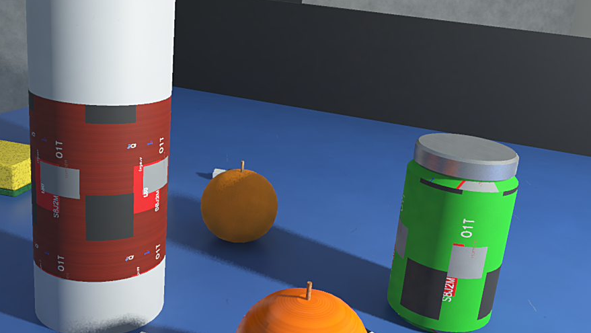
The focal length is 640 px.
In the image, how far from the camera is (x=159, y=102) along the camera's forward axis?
0.400 meters

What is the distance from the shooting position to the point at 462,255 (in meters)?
0.440

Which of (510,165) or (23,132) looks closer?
(510,165)

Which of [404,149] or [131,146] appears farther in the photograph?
[404,149]

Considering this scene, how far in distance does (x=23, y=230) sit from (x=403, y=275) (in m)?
0.330

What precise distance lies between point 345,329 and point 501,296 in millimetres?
241

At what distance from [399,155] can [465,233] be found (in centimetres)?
47.7

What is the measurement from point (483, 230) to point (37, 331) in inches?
11.94

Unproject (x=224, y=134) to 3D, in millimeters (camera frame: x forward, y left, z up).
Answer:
(920, 101, 45)

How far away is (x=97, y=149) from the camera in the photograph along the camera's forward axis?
0.383 m

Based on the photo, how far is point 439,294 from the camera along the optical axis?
17.76 inches

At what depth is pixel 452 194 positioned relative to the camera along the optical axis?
429 millimetres

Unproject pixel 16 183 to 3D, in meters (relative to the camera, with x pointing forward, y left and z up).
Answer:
(0.628, 0.272, -0.016)

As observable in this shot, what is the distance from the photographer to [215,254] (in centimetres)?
55.3

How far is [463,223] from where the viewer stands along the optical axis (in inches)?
17.05

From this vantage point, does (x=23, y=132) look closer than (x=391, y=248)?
No

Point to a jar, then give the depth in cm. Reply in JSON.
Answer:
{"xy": [452, 232], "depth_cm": 43.6}

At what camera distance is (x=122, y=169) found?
393 millimetres
